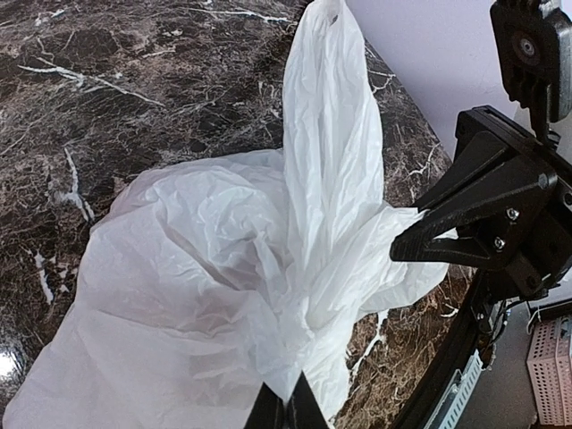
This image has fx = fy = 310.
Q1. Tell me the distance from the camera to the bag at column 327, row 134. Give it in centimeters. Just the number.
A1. 12.3

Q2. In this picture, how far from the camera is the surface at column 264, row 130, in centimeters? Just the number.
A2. 33.1

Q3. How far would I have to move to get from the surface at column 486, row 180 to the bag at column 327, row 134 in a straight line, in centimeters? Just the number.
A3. 7.6

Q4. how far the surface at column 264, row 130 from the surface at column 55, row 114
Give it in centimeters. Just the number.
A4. 21.8

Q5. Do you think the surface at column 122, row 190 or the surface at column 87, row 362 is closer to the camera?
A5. surface at column 87, row 362

